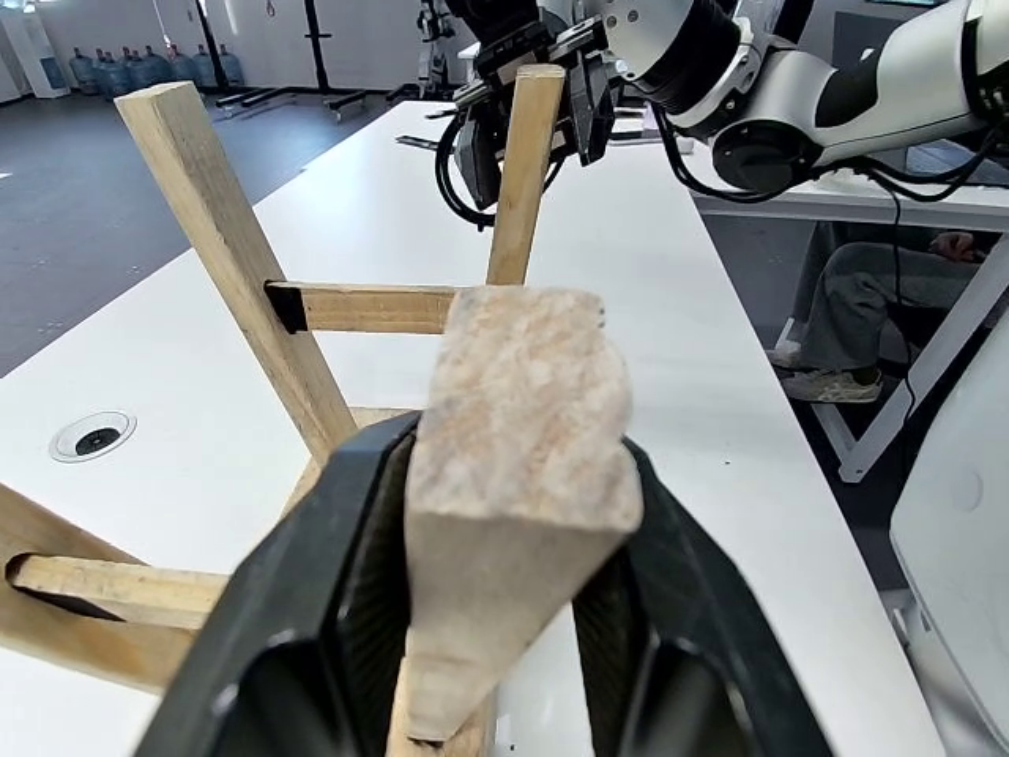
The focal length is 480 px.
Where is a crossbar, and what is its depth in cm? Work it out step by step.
Position in the image: (380, 309)
Edge pixels: (361, 332), (362, 286)
Size in pixels = √((362 − 361)² + (332 − 286)²) = 46 px
Physical size ≈ 2.0 cm
Distance = focal length × physical size / size in pixels = 480 × 2.0 / 46 = 20.9 cm
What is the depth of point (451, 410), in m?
0.065
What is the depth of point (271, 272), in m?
0.205
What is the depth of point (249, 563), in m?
0.059
